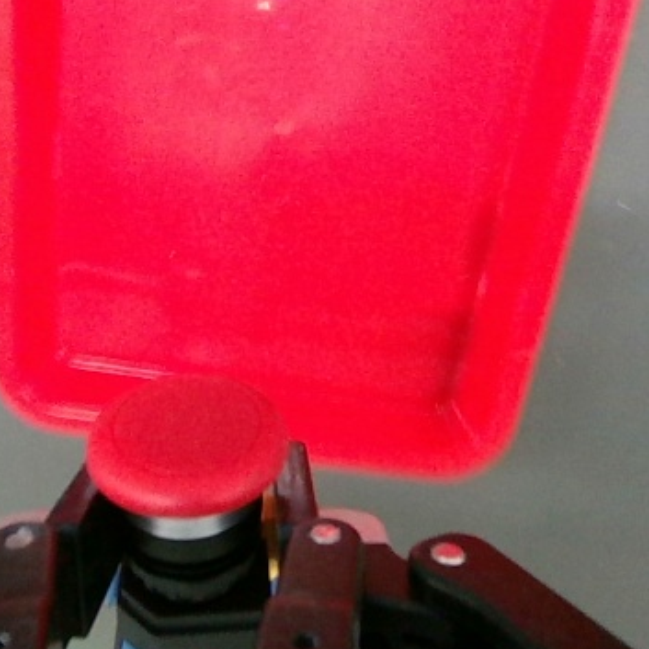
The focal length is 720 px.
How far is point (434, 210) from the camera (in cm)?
33.9
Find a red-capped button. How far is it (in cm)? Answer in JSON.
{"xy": [192, 445], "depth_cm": 14.5}
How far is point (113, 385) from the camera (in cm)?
37.2
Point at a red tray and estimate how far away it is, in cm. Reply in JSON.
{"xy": [306, 34], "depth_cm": 31.6}
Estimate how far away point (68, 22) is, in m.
0.32
